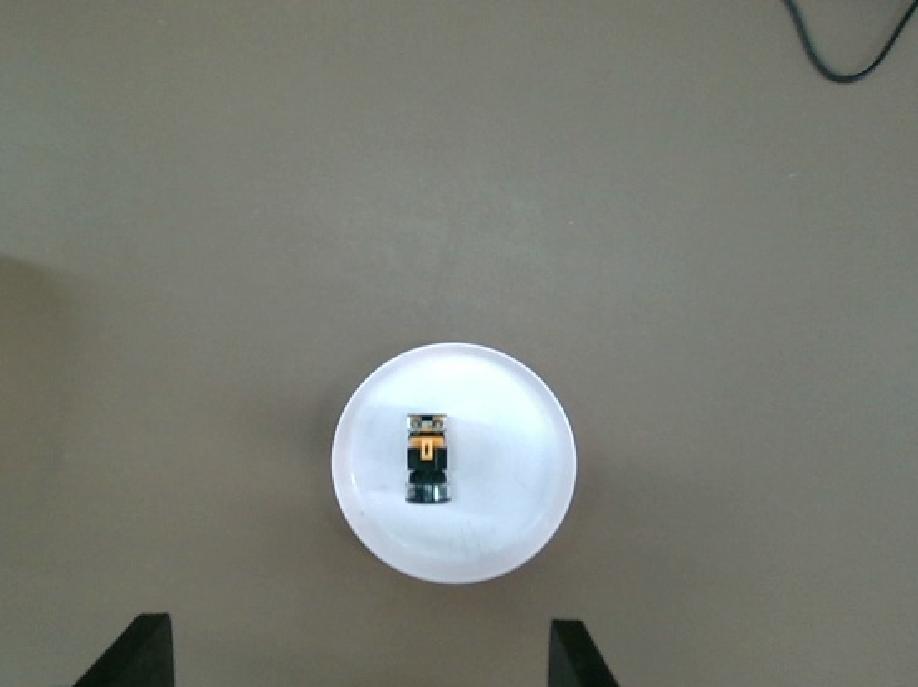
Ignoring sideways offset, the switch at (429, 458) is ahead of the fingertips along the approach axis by 30.4 cm.
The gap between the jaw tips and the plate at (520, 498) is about 34.8 cm.
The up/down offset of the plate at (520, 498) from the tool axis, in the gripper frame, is 5.4 cm down.
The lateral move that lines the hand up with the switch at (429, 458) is 2.8 cm right.
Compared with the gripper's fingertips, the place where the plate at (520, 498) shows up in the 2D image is higher.
